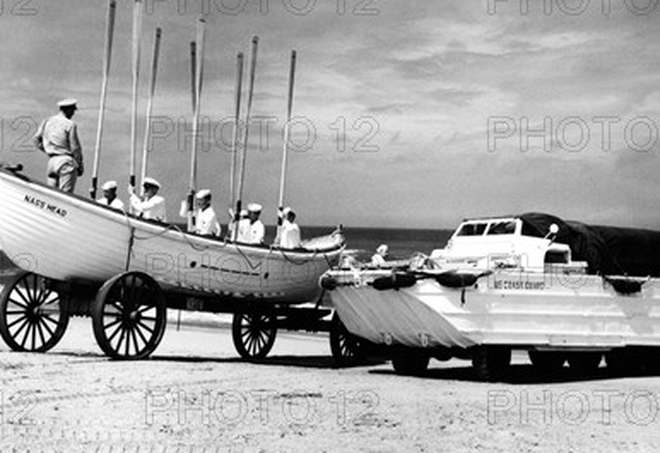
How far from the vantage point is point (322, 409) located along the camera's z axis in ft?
37.9

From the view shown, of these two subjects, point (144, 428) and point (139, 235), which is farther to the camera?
point (139, 235)

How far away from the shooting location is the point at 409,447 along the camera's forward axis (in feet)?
32.6

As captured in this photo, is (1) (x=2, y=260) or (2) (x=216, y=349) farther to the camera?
(1) (x=2, y=260)

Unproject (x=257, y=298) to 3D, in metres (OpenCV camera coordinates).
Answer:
(-1.06, 1.05, 16.59)

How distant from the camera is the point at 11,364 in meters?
14.2

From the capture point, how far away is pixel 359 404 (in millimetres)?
12117

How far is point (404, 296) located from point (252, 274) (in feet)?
9.75

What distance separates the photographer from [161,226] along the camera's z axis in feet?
49.3

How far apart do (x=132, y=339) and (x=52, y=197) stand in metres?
2.30

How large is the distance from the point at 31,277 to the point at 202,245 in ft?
9.56

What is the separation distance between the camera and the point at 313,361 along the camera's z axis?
18.5 metres

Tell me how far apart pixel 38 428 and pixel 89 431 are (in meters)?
0.46

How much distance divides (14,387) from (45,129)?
4046 millimetres

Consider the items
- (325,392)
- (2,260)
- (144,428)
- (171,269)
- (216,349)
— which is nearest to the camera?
(144,428)

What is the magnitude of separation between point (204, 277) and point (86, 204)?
6.96ft

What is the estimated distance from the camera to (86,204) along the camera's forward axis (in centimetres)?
1444

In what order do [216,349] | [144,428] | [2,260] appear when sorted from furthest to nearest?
1. [2,260]
2. [216,349]
3. [144,428]

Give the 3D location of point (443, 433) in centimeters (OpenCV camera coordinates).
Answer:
(105, 192, 1064)

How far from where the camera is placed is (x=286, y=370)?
51.7ft

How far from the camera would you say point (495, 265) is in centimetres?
1441

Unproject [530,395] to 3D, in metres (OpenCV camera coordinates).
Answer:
(2.36, 1.99, 13.46)

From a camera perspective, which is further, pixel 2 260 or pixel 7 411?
pixel 2 260
